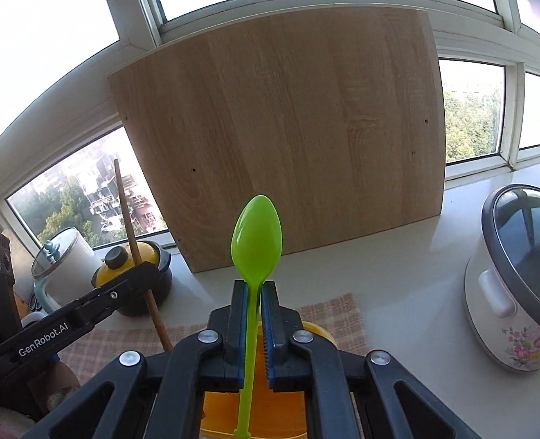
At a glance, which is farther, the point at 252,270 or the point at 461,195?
the point at 461,195

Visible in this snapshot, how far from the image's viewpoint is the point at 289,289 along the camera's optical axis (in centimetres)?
41.6

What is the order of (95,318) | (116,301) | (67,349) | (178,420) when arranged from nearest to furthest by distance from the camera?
(178,420) < (95,318) < (116,301) < (67,349)

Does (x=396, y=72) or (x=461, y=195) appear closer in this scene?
(x=396, y=72)

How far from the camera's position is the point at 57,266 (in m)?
0.38

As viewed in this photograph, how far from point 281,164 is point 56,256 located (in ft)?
1.65

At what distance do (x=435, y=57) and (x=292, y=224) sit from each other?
16.19 inches

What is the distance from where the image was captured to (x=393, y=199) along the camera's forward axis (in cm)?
43.3

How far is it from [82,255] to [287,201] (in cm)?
46.0

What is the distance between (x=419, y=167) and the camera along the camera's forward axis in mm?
402

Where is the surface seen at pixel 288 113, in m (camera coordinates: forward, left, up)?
(0.349, -0.029, 0.156)

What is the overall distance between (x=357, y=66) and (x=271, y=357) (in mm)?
390

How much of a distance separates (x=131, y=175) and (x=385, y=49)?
561 mm

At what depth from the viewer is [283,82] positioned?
12.79 inches

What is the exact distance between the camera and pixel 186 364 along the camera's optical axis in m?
0.06

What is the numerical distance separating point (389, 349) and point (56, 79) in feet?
2.45

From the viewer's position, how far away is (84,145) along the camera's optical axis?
41.5cm

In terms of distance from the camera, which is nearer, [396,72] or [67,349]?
[396,72]

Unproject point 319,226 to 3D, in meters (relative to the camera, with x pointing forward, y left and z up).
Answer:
(0.453, -0.091, -0.013)

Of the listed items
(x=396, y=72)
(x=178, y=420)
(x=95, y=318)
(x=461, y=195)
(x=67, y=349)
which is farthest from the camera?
(x=461, y=195)

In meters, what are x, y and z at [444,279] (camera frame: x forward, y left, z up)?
(0.346, -0.299, -0.101)

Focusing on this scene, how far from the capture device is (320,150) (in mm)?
381

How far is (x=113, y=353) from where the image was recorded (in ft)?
1.17
